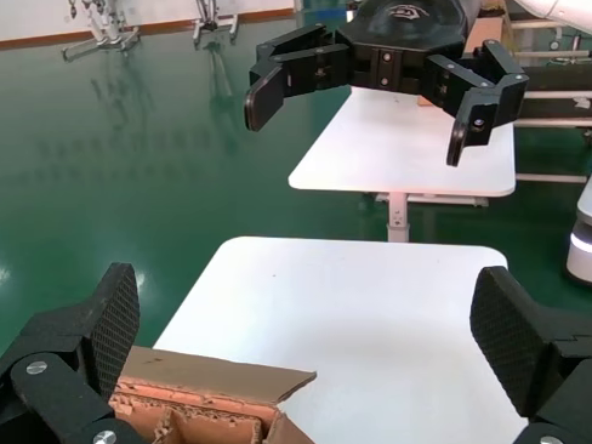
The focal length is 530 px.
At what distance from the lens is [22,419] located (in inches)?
3.83

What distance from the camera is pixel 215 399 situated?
41.7 centimetres

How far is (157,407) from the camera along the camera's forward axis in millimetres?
439

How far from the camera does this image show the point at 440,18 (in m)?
0.382
